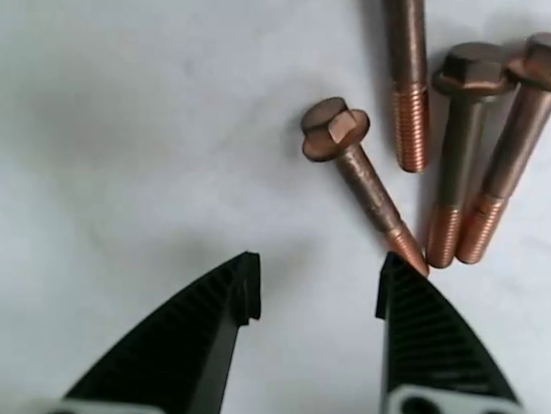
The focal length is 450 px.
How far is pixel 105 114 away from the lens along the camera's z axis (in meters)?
0.15

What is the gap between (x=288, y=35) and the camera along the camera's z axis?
0.13m

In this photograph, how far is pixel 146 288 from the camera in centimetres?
19.2

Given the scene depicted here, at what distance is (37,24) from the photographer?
137 mm

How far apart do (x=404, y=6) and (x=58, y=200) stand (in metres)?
0.14

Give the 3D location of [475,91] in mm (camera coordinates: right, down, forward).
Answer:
(57, -33, 127)

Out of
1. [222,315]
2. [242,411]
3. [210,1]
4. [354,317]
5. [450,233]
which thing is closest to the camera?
[222,315]

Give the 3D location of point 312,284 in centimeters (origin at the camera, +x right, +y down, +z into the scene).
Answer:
(1.5, 3.2, 18.4)

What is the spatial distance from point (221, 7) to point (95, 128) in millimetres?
60

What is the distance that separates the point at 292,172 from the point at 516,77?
0.242ft

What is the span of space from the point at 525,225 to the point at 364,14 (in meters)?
0.10

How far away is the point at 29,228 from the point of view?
17.9cm

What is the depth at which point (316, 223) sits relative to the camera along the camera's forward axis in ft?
0.55

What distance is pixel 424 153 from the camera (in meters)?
0.14

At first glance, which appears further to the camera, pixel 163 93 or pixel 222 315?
pixel 163 93

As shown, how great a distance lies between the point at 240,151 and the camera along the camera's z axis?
0.507ft

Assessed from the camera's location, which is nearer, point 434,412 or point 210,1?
point 434,412
